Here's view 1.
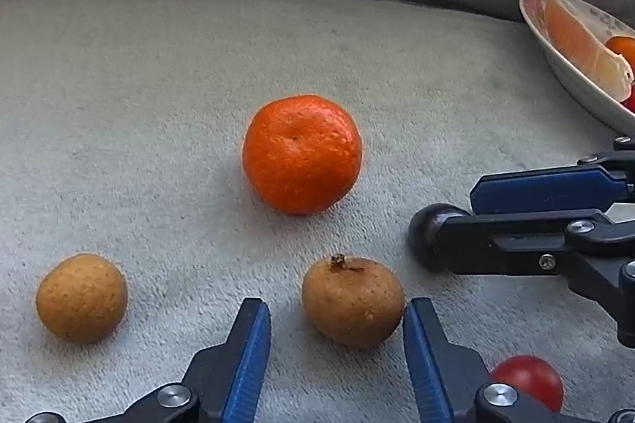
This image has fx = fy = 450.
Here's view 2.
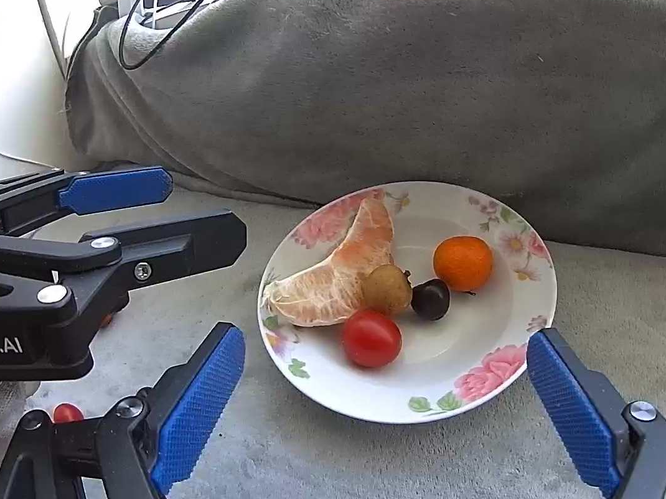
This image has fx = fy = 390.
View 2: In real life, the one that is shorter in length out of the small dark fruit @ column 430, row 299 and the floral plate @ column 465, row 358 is the small dark fruit.
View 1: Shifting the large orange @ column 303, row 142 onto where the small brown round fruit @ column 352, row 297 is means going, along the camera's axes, 15 mm right, 44 mm down and 22 mm back.
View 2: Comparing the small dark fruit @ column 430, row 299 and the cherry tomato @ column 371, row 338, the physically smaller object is the small dark fruit.
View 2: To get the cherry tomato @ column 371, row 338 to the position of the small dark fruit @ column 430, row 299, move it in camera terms 33 mm right, 17 mm up and 21 mm forward.
